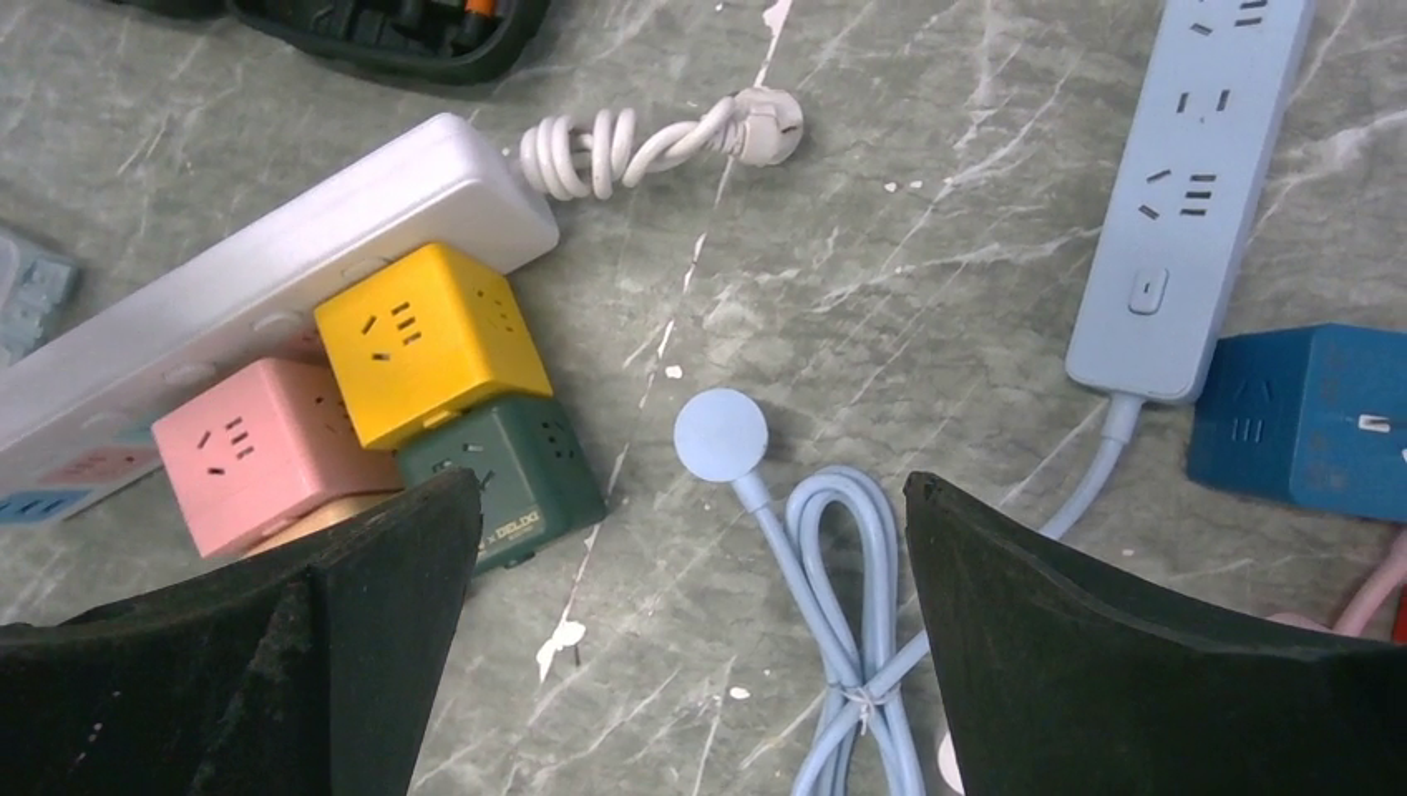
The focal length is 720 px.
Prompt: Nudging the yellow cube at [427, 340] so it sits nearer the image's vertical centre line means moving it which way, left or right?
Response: Right

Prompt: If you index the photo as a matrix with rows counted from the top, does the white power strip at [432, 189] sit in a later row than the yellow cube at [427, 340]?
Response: No

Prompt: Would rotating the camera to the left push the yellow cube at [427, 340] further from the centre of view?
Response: No

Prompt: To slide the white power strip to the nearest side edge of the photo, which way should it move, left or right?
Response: Left

